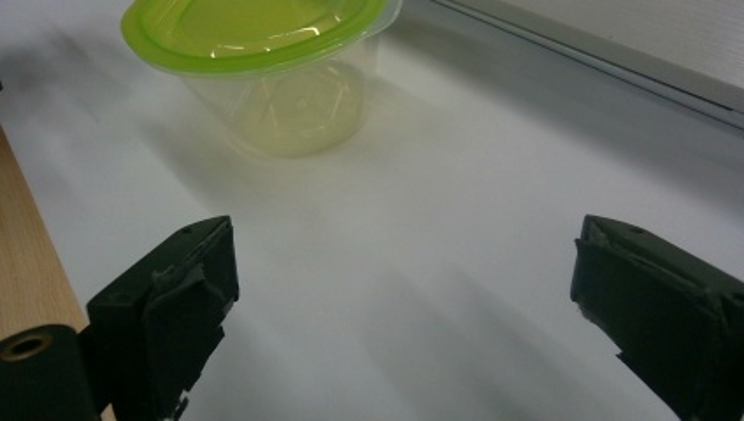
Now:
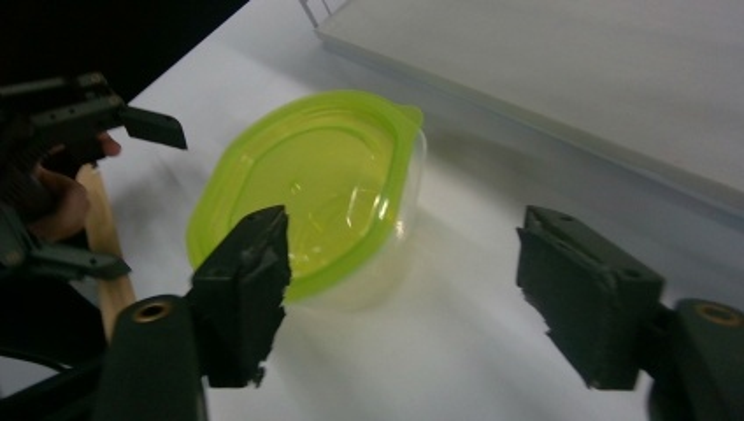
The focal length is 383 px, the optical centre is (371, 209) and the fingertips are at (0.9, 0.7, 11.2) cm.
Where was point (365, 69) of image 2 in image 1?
out of view
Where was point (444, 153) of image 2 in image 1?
[403, 36]
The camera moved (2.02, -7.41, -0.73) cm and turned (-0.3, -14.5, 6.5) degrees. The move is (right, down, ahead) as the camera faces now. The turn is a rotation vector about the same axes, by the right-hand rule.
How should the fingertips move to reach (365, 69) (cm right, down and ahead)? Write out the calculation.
In image 1: out of view, so can't triangulate
Estimated depth ≈ 28.6 cm
Right of the camera ≈ -0.4 cm
Down from the camera ≈ -10.6 cm
Offset = (right, down, depth) − fingertips = (-0.4, -10.6, 28.6) − (0.9, 0.7, 11.2) = (-1.3, -11.3, 17.4) cm
Between the fingers? no
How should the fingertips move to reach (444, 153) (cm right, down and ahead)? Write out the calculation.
In image 1: (403, 36)
Lens distortion: small
Without the rotation = (403, 36) rotated by (0.3, 14.5, -6.5) degrees = (483, 17)
Parallax in y = 17 − 153 = -136 px
Pixels from centre = 17 − 209 = -192 px
Depth = (focal length × move down − pixels from centre × move ahead) ÷ parallax = (383 × (-7.41) − (-192) × (-0.73)) ÷ (-136) = (-2838.03 − 140.16) ÷ (-136) = -2978.19 ÷ (-136) = 21.9 cm
Right of the camera = (x − centre x) × depth ÷ focal length = (444 − 371) × 21.9 ÷ 383 = 4.2 cm
Down from the camera = (y − centre y) × depth ÷ focal length = (153 − 209) × 21.9 ÷ 383 = -3.2 cm
Offset = (right, down, depth) − fingertips = (4.2, -3.2, 21.9) − (0.9, 0.7, 11.2) = (3.3, -3.9, 10.7) cm
Between the fingers? no
